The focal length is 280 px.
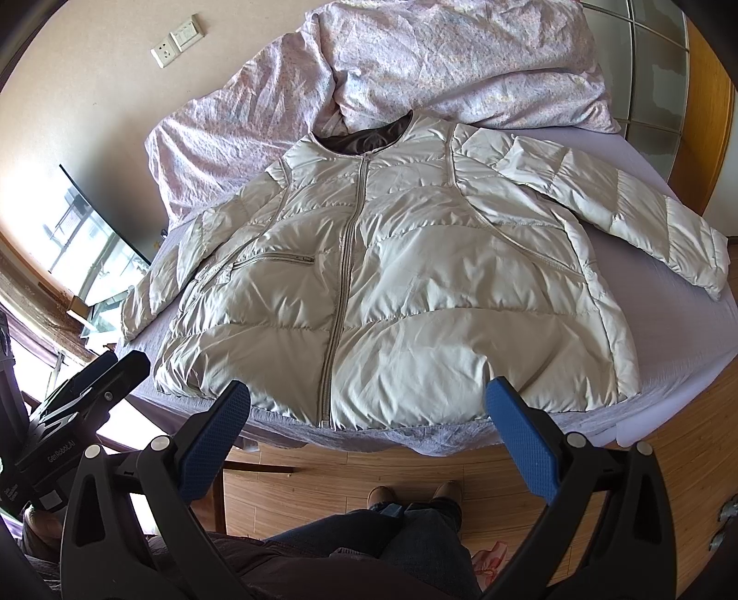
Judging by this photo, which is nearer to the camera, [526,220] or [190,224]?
[526,220]

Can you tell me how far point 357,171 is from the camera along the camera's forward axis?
17.19 inches

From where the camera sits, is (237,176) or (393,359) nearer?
(393,359)

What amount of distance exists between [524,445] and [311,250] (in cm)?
31.1

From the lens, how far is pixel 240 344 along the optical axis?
0.258 m

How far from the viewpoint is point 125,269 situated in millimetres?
831

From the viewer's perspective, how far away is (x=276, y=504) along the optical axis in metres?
0.902

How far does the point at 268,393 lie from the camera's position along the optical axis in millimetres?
227

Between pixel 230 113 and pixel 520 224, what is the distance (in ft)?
1.793

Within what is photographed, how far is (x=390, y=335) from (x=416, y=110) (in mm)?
445

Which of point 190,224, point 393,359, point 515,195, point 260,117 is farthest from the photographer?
point 190,224

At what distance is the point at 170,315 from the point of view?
1.412ft

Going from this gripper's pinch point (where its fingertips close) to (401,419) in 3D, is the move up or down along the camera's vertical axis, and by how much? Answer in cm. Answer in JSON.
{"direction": "down", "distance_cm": 5.1}

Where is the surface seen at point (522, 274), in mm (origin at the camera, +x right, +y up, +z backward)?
(139, 24, -229)

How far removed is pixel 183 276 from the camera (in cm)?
44.4

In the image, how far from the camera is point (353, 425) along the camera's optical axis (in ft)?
0.687

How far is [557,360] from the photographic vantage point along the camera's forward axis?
17.9 centimetres

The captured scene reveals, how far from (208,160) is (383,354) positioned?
553 millimetres

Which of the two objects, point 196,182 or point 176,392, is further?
point 196,182

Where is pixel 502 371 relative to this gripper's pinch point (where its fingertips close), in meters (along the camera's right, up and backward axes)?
(0.093, -0.013, -0.050)

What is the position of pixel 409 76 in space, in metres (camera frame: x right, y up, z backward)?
(0.070, 0.387, -0.373)

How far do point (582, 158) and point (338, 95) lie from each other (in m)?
0.435

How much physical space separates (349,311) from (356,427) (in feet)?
0.367

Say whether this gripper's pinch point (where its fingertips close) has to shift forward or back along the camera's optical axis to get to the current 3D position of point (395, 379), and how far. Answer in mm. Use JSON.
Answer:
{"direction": "forward", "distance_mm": 80}

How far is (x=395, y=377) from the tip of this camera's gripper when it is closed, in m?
0.087

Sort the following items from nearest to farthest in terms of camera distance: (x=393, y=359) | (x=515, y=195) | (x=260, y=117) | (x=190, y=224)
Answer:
(x=393, y=359)
(x=515, y=195)
(x=260, y=117)
(x=190, y=224)

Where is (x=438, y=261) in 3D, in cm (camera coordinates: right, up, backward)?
(6.5, 3.7, -25.7)
